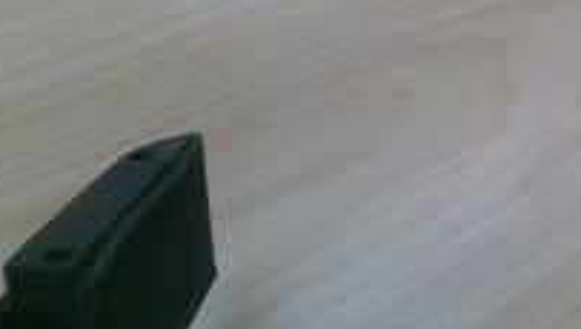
Operator: Relative to pixel (107,261), how far back does pixel (230,44) sit, in metres? A rough figure will do. Answer in JSON.
Robot: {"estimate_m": 0.08}
Operator: Estimate the true distance between pixel (107,261) and pixel (121,58). In metres, please. A rough figure will do. Answer in JSON.
Robot: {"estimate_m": 0.09}
Operator: Depth reading at pixel (479,101), in metres? A rough figure will do. Answer in JSON.
Robot: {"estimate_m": 0.14}
Operator: i need the depth for pixel (221,64)
In metres, please. A rough figure will do. Answer in JSON.
Robot: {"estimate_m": 0.15}
